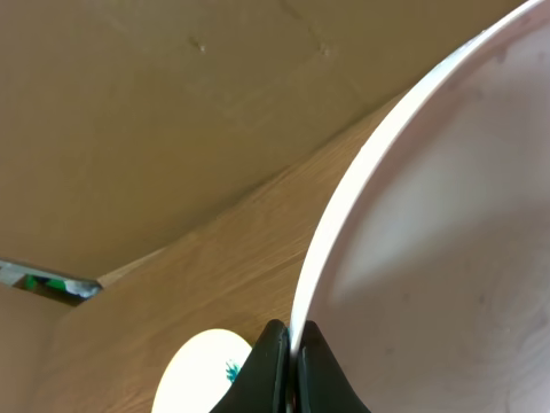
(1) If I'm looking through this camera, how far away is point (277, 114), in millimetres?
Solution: approximately 503 mm
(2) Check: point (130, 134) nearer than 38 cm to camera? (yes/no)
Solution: no
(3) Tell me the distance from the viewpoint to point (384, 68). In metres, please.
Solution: approximately 0.461 m
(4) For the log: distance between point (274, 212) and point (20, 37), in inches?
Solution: approximately 14.2 in
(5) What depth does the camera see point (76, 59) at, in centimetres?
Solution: approximately 42.2 cm
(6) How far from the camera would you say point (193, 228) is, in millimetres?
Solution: approximately 688 mm
